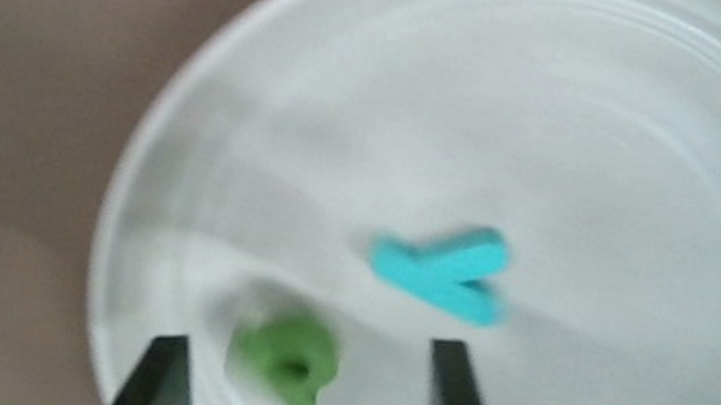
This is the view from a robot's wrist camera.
Input: Across, is the dark green foam letter bigger than 2 inches? (yes/no)
Output: no
Input: What's the distance to the round cream-beige plate from the camera position?
Output: Measured from the camera, the round cream-beige plate is 7.1 inches away.
Input: Range to the dark green foam letter?
Output: Seen from the camera, the dark green foam letter lies at a depth of 8.0 inches.
